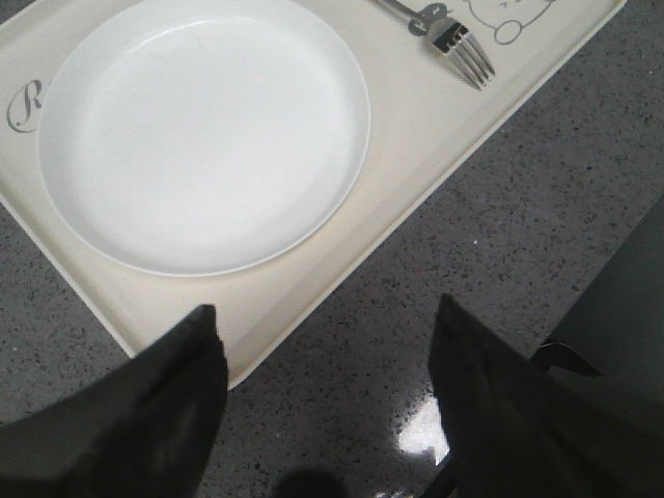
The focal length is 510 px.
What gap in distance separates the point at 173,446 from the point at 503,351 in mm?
59

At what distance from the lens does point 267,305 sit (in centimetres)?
26.7

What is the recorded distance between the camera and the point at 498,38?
1.061ft

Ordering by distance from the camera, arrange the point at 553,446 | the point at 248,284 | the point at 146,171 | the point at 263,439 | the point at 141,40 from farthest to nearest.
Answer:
the point at 141,40 → the point at 146,171 → the point at 248,284 → the point at 263,439 → the point at 553,446

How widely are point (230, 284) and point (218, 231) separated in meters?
0.031

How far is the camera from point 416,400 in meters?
0.251

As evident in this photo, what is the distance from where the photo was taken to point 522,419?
0.078 meters

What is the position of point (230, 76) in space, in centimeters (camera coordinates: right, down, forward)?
(-6.3, -9.3, 31.6)

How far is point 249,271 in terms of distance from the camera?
0.898 feet

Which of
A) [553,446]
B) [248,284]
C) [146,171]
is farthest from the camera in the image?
[146,171]

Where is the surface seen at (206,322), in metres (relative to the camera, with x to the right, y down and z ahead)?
(-0.025, 0.019, 0.100)

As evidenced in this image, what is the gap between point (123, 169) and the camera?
0.966ft

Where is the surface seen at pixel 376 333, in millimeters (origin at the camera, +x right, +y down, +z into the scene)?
(22, 56, 263)

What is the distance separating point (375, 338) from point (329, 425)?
0.048m

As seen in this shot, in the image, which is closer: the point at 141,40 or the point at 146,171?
the point at 146,171

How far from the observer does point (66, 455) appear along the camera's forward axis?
0.203ft

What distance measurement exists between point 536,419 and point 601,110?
284mm

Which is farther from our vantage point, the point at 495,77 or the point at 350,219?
the point at 495,77

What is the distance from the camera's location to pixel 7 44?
327 millimetres

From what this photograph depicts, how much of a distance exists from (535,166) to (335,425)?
0.594 feet

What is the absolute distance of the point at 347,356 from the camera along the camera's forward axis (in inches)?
10.22

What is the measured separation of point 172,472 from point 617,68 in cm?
33.6

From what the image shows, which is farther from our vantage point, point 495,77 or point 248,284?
point 495,77
